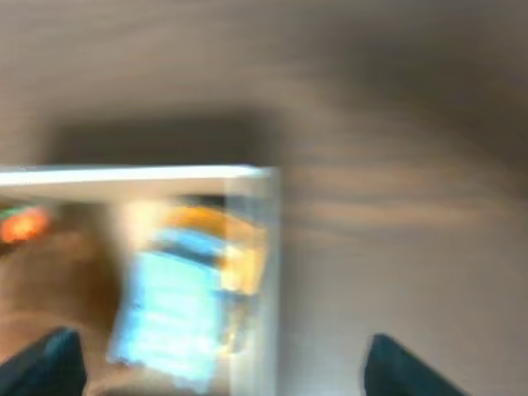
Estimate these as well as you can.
Left or right in the image: which way should the brown furry toy @ (49, 288) be moved to line up with the gripper? Answer: Right
Would a 4.2 inches advance of the gripper push its fingertips past the spot where they're even with the brown furry toy @ (49, 288)? Answer: No
